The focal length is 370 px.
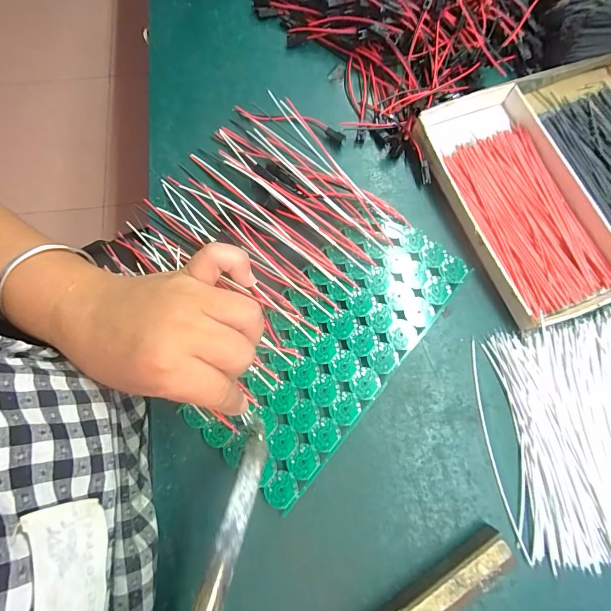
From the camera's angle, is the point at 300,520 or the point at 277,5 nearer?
the point at 300,520

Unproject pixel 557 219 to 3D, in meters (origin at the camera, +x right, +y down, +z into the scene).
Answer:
(0.195, -0.067, 0.293)

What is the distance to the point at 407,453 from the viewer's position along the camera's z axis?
0.261 meters

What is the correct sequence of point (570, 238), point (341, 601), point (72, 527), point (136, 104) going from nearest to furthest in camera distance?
1. point (72, 527)
2. point (341, 601)
3. point (570, 238)
4. point (136, 104)

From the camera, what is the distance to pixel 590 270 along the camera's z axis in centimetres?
28.5

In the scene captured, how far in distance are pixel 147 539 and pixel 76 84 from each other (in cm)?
152.1

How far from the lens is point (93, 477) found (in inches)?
7.49

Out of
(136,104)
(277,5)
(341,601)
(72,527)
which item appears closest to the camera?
(72,527)

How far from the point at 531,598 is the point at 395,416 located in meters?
0.131

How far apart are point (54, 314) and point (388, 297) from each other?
215 millimetres

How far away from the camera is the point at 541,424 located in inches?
10.26

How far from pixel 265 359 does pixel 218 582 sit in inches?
5.03

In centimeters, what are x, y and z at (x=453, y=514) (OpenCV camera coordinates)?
(9.6, 13.6, 25.3)

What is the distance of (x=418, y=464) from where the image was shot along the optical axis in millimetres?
260

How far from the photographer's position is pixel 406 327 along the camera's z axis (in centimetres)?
27.1

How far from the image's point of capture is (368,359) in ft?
0.872

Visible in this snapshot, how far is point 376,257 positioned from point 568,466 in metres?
0.187

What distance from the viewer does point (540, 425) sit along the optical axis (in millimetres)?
260

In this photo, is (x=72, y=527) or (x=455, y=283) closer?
(x=72, y=527)

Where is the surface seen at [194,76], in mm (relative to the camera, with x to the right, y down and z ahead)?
(-102, -209, 323)

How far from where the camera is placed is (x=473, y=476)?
0.848 ft

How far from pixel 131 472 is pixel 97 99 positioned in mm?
1467
